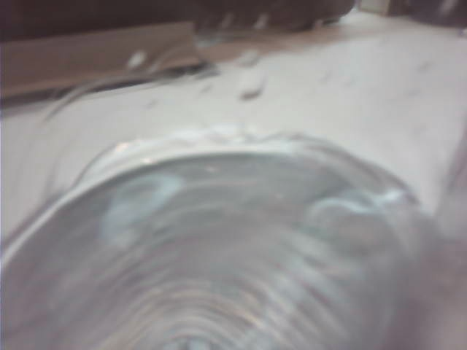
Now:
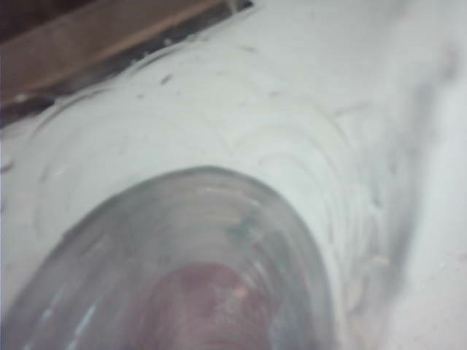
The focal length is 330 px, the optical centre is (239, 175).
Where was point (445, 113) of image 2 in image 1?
[359, 156]
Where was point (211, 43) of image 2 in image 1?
[183, 88]
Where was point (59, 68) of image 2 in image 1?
[33, 81]
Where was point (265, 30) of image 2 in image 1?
[229, 88]
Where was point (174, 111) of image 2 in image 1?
[145, 129]
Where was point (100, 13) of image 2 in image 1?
[86, 45]
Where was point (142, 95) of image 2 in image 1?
[116, 113]
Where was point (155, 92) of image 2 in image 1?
[128, 113]
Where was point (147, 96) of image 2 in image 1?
[121, 114]
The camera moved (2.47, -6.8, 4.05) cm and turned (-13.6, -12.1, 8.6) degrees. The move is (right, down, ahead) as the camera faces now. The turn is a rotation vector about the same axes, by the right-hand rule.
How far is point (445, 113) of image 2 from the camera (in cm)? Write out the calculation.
Match in image 1: (359, 156)
Lens distortion: small
Without the rotation = (359, 156) rotated by (13.6, 12.1, -8.6) degrees = (444, 41)
Shift in y = 41 − 113 = -72 px
Pixels from centre = 41 − 175 = -134 px
Depth = (focal length × move down − pixels from centre × move ahead) ÷ shift = (330 × (-6.8) − (-134) × 4.05) ÷ (-72) = (-2244 − (-542.7)) ÷ (-72) = -1701.3 ÷ (-72) = 23.6 cm
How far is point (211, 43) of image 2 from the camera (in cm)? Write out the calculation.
Match in image 1: (183, 88)
Lens distortion: small
Without the rotation = (183, 88) rotated by (13.6, 12.1, -8.6) degrees = (232, 5)
Shift in y = 5 − 43 = -38 px
Pixels from centre = 5 − 175 = -170 px
Depth = (focal length × move down − pixels from centre × move ahead) ÷ shift = (330 × (-6.8) − (-170) × 4.05) ÷ (-38) = (-2244 − (-688.5)) ÷ (-38) = -1555.5 ÷ (-38) = 40.9 cm
